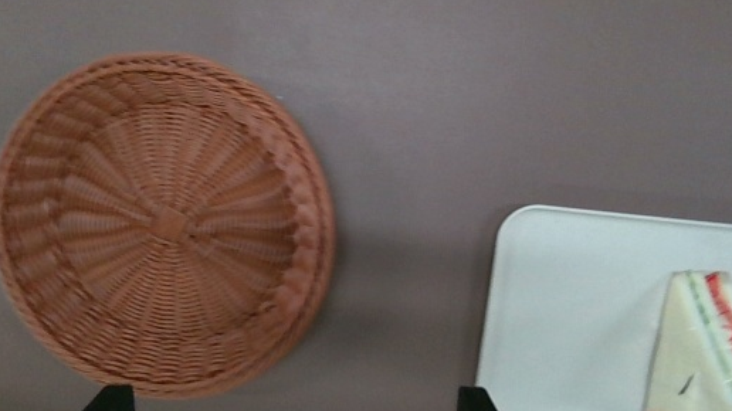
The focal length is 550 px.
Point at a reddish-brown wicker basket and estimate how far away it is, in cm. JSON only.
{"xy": [162, 220], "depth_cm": 49.5}
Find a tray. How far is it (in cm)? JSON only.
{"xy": [579, 274], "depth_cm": 50.3}
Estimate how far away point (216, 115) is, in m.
0.48
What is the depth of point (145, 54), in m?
0.43
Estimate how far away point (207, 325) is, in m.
0.51
